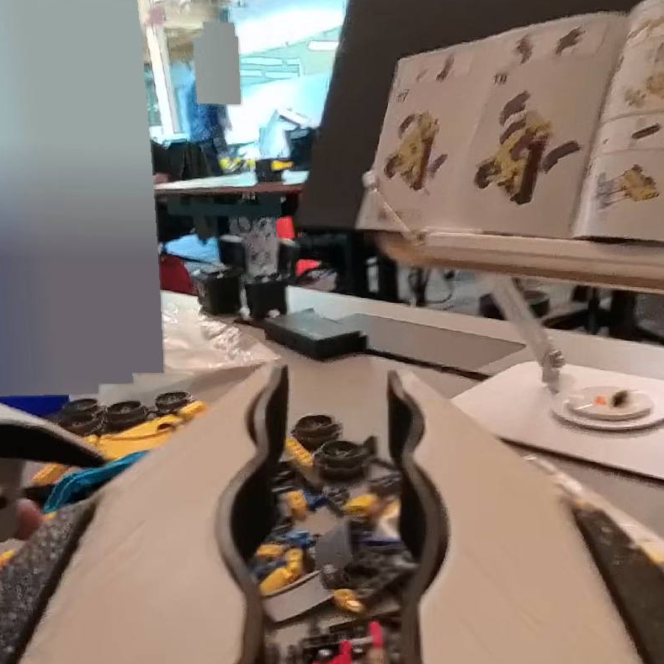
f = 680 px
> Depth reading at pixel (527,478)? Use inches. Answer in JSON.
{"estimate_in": 3.9}
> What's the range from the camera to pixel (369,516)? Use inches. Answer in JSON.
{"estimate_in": 15.4}
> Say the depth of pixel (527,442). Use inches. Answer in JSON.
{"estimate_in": 18.3}
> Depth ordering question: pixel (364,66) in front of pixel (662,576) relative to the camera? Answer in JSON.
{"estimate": false}
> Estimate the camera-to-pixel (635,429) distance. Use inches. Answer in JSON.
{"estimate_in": 18.5}
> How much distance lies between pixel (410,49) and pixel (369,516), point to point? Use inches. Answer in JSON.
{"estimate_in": 13.7}
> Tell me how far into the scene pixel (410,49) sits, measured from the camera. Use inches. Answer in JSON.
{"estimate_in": 21.3}
